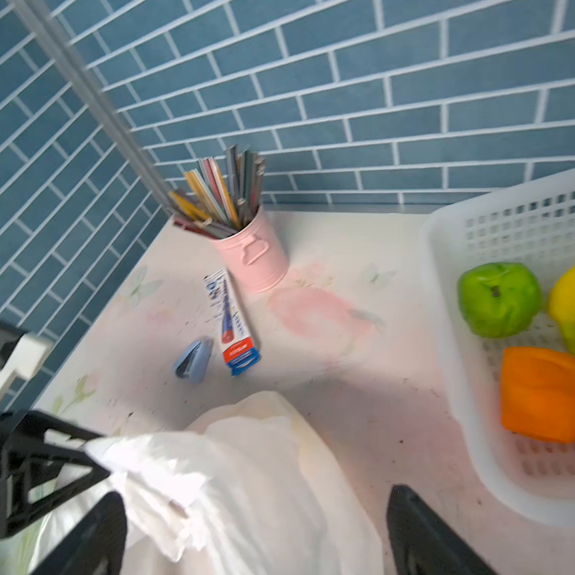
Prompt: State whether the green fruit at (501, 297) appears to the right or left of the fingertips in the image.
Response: Right

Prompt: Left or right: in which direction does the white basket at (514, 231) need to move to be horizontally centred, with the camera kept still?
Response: Left

